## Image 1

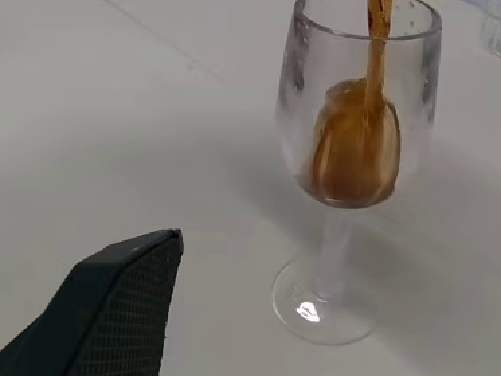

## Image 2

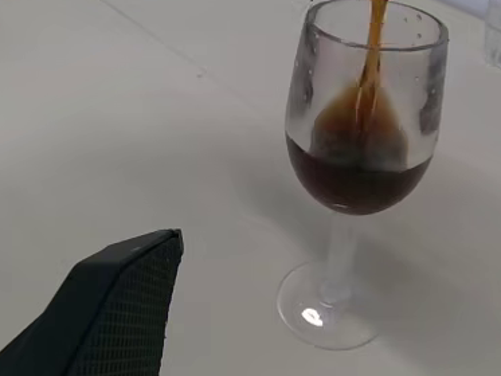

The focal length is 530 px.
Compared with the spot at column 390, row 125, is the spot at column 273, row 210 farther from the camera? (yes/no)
Yes

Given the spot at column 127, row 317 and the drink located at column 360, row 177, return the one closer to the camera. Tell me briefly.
The spot at column 127, row 317 is in front.

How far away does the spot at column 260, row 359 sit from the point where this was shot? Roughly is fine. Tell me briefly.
Estimated at 294 mm.

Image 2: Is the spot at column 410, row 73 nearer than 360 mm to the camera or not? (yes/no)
Yes

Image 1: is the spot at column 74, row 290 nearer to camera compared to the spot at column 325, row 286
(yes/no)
Yes

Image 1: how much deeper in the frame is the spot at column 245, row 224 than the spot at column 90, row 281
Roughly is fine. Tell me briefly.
Roughly 294 mm.

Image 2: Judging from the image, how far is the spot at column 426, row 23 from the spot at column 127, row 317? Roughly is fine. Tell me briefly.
It's about 192 mm.

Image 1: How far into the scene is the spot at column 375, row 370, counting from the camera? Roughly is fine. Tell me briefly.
About 284 mm.

